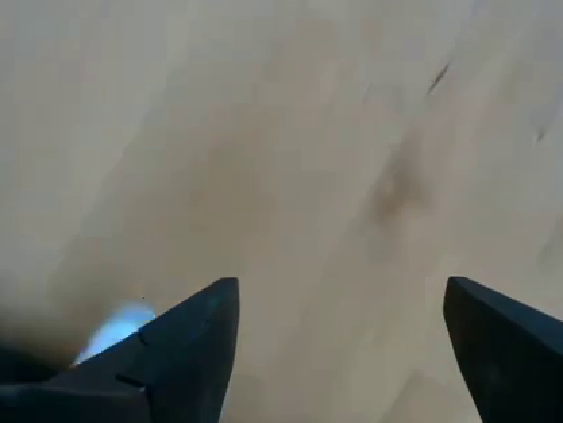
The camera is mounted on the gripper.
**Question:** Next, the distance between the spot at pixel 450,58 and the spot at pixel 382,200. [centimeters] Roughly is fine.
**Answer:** 10 cm

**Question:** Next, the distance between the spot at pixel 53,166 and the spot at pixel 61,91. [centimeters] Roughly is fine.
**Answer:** 4 cm

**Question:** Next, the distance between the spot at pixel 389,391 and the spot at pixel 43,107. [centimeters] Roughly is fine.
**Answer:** 29 cm

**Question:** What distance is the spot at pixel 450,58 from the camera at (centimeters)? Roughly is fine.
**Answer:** 29 cm

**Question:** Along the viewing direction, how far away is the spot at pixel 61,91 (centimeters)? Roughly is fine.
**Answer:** 24 cm

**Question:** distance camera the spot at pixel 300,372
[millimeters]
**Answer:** 293 mm

